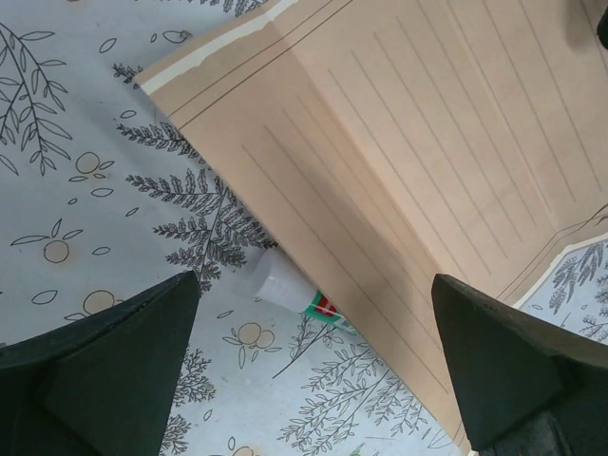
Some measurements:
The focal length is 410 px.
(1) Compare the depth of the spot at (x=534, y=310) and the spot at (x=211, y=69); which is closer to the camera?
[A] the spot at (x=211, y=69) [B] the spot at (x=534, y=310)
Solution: A
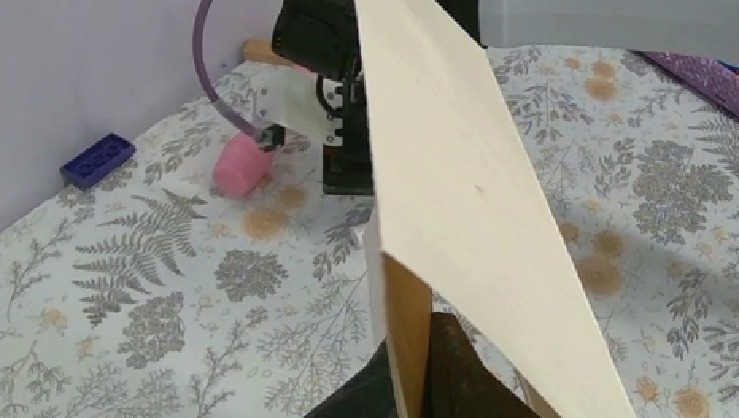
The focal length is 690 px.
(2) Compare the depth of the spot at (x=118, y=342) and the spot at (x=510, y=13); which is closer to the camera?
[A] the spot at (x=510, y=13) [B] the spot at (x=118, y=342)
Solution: A
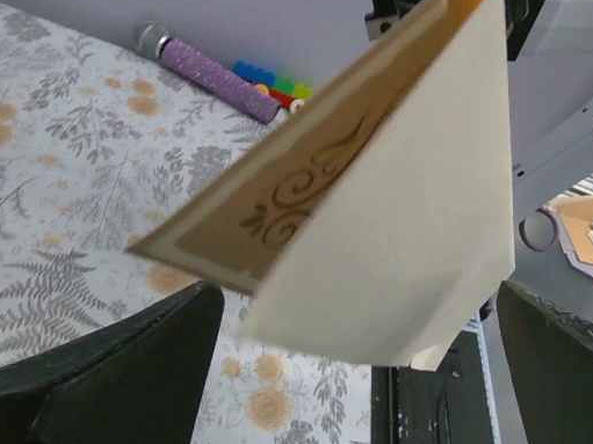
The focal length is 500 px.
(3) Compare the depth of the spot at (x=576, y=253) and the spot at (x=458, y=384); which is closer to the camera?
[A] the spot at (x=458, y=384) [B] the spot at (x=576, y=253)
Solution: A
